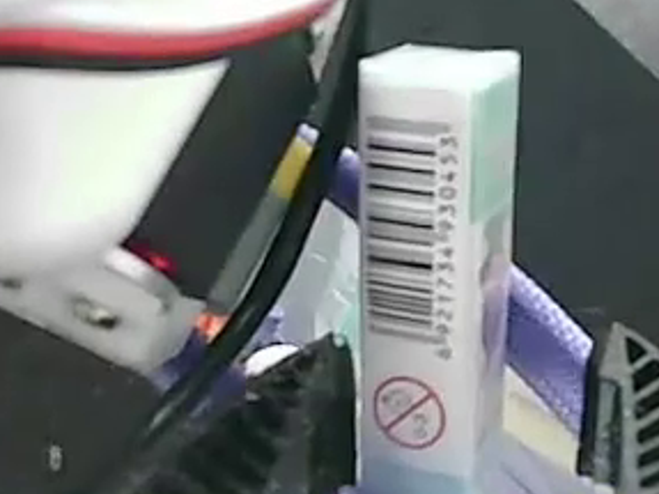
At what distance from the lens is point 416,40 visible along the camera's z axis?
44.9 cm

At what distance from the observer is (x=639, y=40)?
22.97 inches

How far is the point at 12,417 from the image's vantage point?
333 millimetres

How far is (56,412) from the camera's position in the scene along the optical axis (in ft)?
1.10

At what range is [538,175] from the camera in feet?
1.37

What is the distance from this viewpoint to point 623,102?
0.45m

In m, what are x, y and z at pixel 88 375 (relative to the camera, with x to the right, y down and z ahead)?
(-0.076, 0.040, 0.344)

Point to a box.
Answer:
(437, 265)

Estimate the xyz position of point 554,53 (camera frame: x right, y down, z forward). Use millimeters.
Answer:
(101, -86, 455)

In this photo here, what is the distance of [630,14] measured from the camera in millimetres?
580

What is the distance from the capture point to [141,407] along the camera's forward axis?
1.117 feet

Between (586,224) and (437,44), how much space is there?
0.347 feet
